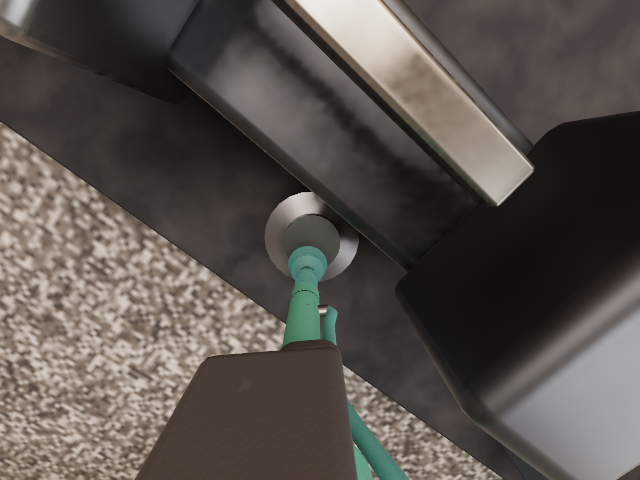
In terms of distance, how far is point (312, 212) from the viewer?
0.250m

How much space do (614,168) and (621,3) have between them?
0.721ft

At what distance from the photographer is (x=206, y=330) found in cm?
31.0

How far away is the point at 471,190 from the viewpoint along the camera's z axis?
123mm

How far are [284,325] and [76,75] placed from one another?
0.970ft

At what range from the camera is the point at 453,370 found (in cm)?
11.8

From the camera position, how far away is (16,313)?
0.300 m

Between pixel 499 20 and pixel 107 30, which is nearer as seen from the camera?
pixel 107 30

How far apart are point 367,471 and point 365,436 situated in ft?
0.047

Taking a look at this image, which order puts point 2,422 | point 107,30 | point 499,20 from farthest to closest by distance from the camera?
1. point 2,422
2. point 499,20
3. point 107,30

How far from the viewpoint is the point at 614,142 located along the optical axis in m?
0.127

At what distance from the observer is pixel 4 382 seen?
325 millimetres

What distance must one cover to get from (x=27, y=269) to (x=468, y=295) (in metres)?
0.409

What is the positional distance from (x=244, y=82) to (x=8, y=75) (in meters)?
0.225

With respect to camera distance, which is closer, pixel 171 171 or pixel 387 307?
pixel 171 171

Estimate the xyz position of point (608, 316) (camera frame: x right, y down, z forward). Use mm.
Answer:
(96, 25, 91)

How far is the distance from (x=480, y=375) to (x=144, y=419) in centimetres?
40.8

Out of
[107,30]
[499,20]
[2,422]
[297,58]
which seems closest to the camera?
[107,30]

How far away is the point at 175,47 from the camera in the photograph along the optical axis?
0.158 metres

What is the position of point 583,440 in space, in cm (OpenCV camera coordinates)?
(10.0, 7.6, 10.4)

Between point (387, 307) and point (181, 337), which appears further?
point (181, 337)

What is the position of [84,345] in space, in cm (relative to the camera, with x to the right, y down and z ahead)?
(-27.0, 12.1, 31.3)

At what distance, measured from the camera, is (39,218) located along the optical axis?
272mm
